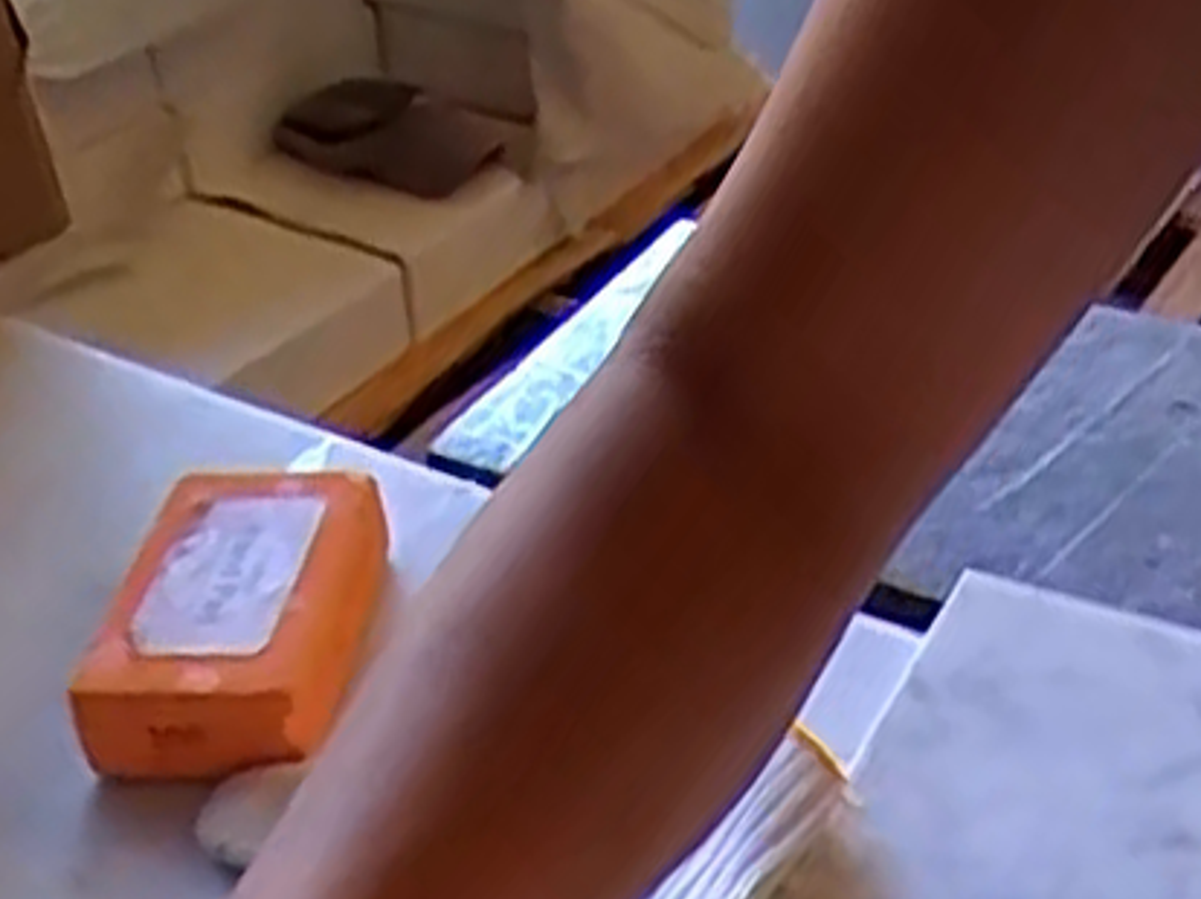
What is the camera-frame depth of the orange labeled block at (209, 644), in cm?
46.1
